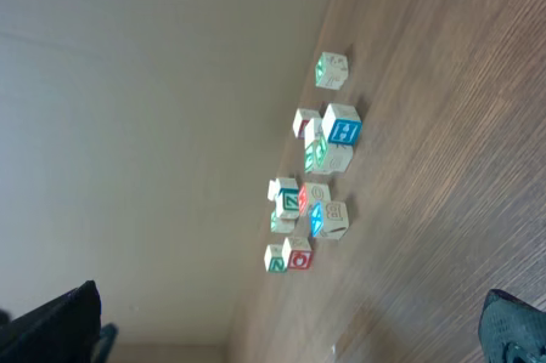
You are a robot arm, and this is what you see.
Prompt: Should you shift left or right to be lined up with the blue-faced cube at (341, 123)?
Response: Pretty sure it's right.

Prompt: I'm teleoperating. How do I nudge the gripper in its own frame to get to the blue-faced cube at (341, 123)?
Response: It's 4.9 centimetres right, 5.8 centimetres down and 30.8 centimetres forward.

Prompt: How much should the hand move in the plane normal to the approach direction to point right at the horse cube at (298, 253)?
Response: Aligning the claw with the horse cube at (298, 253) in the gripper's own frame takes 0.8 centimetres right and 23.7 centimetres down.

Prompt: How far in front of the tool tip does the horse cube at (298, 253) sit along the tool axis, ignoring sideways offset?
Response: 33.2 centimetres along the approach axis.

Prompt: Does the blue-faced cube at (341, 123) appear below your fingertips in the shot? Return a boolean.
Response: False.

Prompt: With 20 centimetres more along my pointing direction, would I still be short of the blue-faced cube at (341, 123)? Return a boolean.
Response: true

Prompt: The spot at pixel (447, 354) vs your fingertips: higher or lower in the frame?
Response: In the frame, the spot at pixel (447, 354) appears lower than the fingertips.

